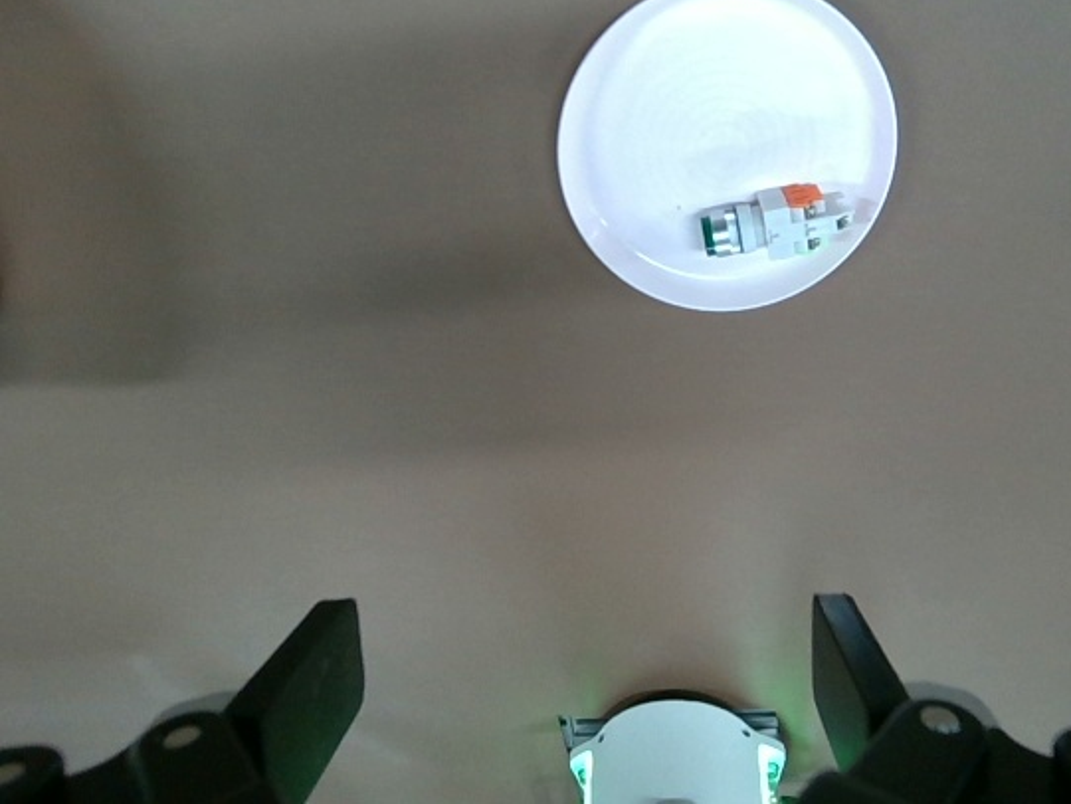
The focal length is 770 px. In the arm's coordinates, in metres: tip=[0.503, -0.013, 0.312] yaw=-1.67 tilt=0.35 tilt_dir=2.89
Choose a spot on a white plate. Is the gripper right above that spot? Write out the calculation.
White plate: pixel (733, 86)
Spot straight below the gripper: (642, 192)
Offset right in the image ~ 0.050 m
Offset up in the image ~ 0.060 m
Image right, in the arm's axes = (cos(yaw), sin(yaw)) = (cos(-1.67), sin(-1.67)) = (-0.099, -0.995)
Image up, in the arm's axes = (-sin(yaw), cos(yaw)) = (0.995, -0.099)
Move = offset right * image right + offset up * image up = 0.050 * (-0.099, -0.995) + 0.060 * (0.995, -0.099) = (0.055, -0.056) m
Goal = tip + move = (0.503, -0.013) + (0.055, -0.056) = (0.558, -0.069) m
Length of the move = sqrt(0.055**2 + (-0.056)**2) = 0.078 m
Lined up (within 0.02 m)? 0.078 >= 0.02, so no
